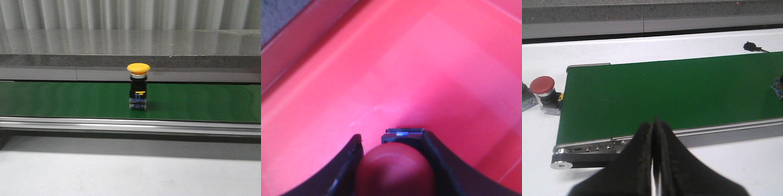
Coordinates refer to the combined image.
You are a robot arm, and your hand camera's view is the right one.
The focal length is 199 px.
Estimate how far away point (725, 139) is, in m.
0.364
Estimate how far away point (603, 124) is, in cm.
29.9
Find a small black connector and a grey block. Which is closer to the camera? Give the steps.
Small black connector: pixel (750, 46), depth ~ 51.7 cm
Grey block: pixel (526, 96), depth ~ 36.8 cm
Compare the depths: 36.8 < 51.7
Closer to the camera: grey block
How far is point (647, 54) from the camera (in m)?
0.503
